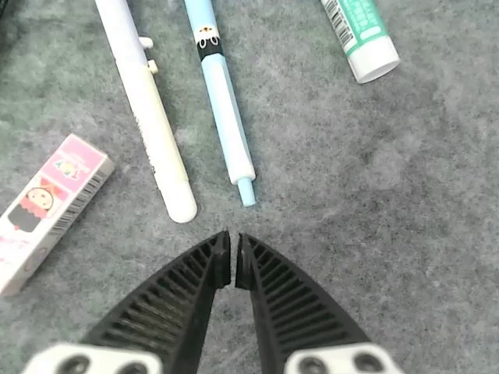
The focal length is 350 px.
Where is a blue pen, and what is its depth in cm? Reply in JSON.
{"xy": [217, 74], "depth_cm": 14.5}
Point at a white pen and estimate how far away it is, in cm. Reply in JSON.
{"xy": [136, 70], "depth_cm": 14.0}
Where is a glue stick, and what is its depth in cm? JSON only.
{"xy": [359, 27], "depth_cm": 15.2}
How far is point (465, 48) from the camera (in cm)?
17.8
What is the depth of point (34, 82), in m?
0.14
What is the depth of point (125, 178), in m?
0.14
